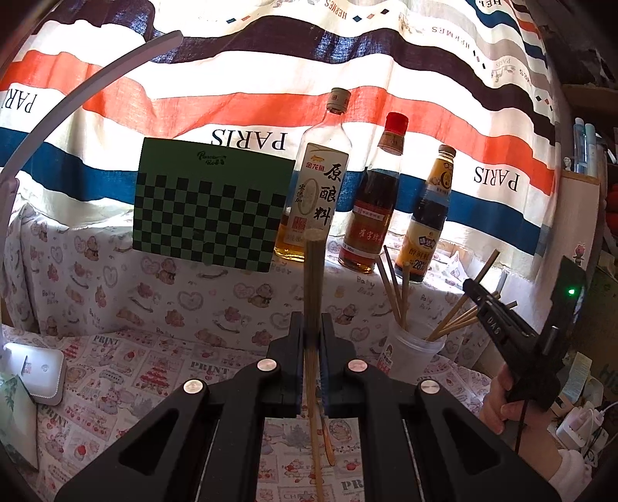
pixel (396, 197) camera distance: 37.0 cm
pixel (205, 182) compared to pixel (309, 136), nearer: Pixel (205, 182)
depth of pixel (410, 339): 29.2 cm
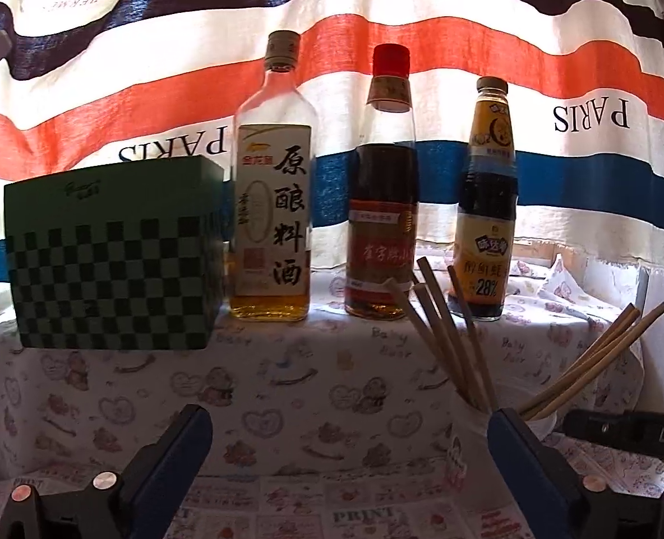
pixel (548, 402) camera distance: 22.8 cm
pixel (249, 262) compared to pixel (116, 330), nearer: Pixel (116, 330)
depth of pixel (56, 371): 22.0 cm
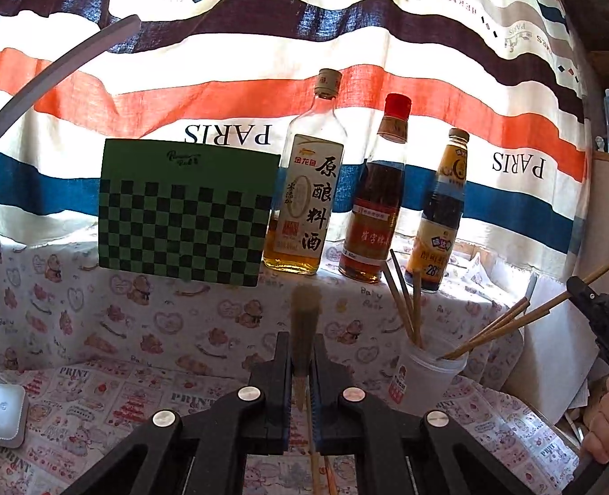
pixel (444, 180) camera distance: 33.9 cm
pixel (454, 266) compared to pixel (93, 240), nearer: Pixel (93, 240)
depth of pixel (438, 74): 30.9 cm
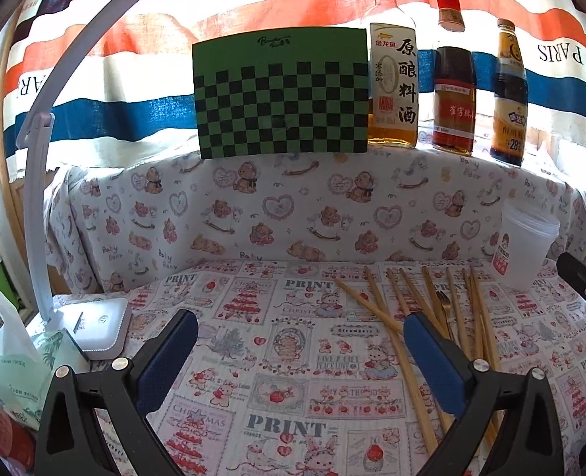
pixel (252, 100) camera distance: 20.4 cm
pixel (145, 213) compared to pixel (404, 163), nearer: Pixel (404, 163)
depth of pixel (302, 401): 14.7 cm
